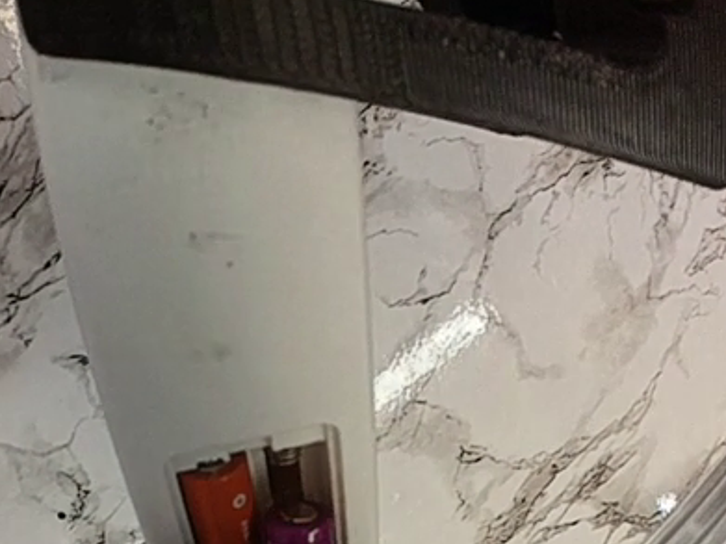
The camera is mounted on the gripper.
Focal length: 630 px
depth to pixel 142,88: 58 mm
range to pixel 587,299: 263 mm
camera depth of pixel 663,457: 296 mm
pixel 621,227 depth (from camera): 268 mm
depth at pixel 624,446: 283 mm
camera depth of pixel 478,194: 237 mm
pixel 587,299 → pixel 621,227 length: 37 mm
